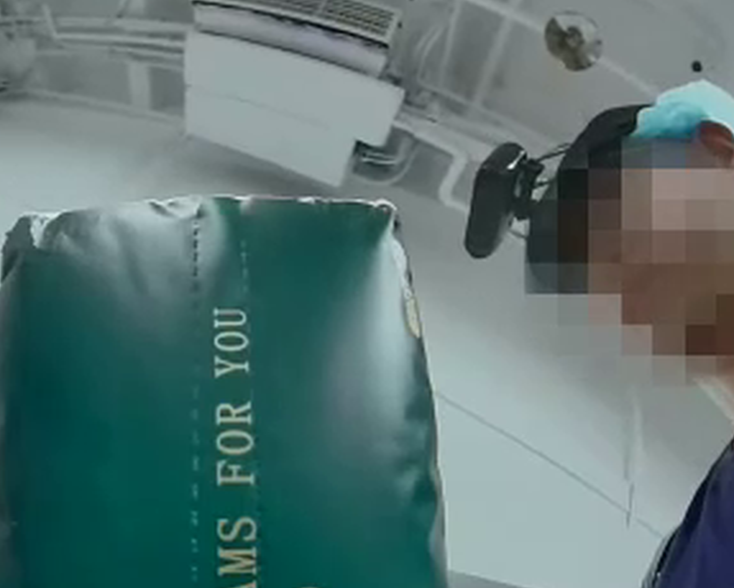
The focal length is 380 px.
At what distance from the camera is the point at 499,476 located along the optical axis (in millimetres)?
1265

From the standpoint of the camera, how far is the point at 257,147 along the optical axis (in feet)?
5.94

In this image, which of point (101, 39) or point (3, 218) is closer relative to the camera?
point (3, 218)

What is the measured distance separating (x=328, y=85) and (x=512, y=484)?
1626 mm

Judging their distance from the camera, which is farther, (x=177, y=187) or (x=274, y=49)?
(x=177, y=187)

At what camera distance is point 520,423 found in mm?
1457

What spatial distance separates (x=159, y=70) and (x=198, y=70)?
1.789 feet

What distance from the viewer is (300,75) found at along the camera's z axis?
1.60 m

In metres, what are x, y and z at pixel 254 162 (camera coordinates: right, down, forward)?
(-0.584, -0.761, 2.138)

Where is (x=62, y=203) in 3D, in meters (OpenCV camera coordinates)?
(-1.403, -0.530, 1.495)

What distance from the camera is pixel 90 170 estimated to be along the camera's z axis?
5.664 ft

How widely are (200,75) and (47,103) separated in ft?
5.01

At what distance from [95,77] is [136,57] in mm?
392

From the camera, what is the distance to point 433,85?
5.957 feet

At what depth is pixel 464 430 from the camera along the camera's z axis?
1.32 meters

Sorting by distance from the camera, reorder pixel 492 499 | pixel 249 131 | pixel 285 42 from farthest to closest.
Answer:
pixel 249 131 > pixel 285 42 > pixel 492 499

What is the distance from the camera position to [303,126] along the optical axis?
1.72 m
